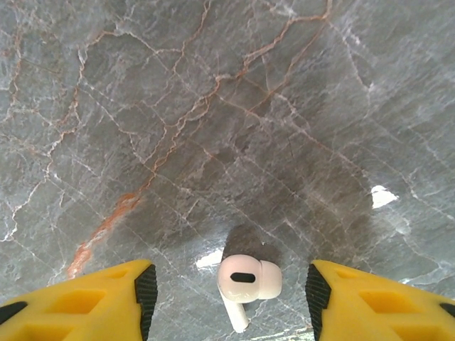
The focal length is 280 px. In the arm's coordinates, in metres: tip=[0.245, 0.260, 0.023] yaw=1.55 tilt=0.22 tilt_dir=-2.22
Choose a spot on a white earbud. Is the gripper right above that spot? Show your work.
White earbud: at (245, 278)
Spot straight below the gripper: (231, 272)
Error right in the image ≈ 0.006 m
Error up in the image ≈ 0.002 m
Image right, in the arm's axes = (cos(yaw), sin(yaw)) = (cos(1.55), sin(1.55)) = (0.021, 1.000)
Image up, in the arm's axes = (-sin(yaw), cos(yaw)) = (-1.000, 0.021)
Move = error right × image right + error up × image up = 0.006 × (0.021, 1.000) + 0.002 × (-1.000, 0.021) = (-0.002, 0.006) m
New position = tip + move = (0.245, 0.260) + (-0.002, 0.006) = (0.243, 0.266) m
Distance to move = √((-0.002)² + 0.006²) = 0.006 m
Lined up (within 0.02 m)? 0.006 < 0.02, so yes
